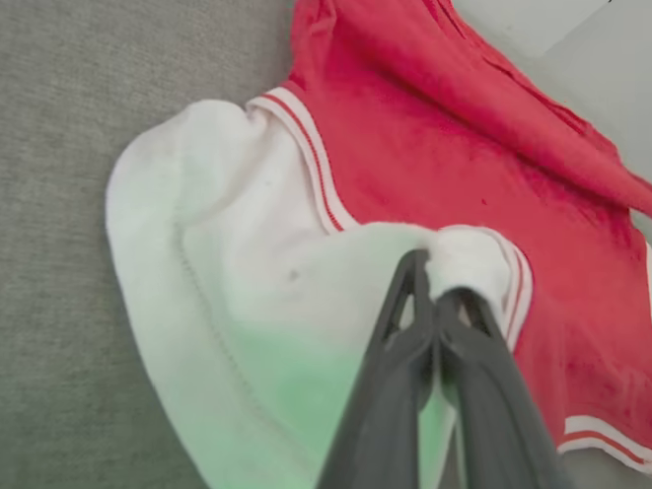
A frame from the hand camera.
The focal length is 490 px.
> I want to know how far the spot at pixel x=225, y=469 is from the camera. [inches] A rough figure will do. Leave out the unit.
5
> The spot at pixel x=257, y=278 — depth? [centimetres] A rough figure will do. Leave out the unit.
14
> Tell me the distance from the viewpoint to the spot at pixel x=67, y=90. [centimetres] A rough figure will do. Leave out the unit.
16
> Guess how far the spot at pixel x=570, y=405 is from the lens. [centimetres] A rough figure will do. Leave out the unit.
24
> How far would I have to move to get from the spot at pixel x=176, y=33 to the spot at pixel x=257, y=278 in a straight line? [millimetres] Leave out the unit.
105
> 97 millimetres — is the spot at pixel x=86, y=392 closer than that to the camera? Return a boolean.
False
